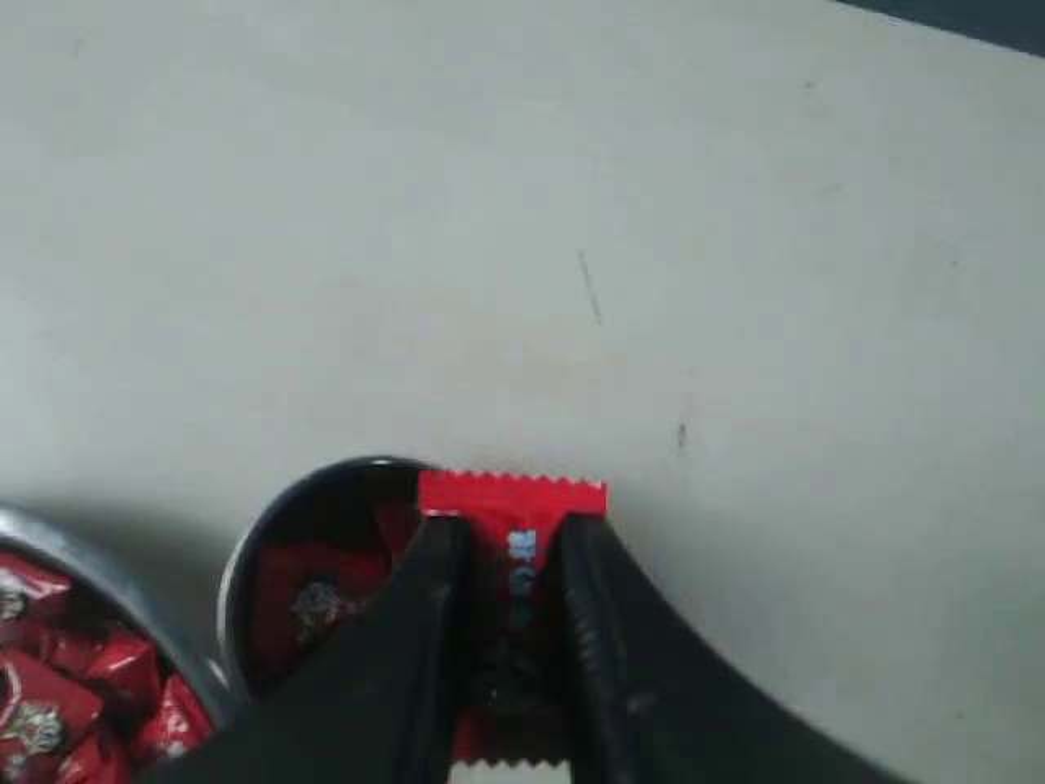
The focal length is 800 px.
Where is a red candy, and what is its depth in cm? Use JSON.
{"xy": [35, 592], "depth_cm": 21.8}
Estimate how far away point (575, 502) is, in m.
0.109
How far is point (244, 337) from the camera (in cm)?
26.2
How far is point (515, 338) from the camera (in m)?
0.268
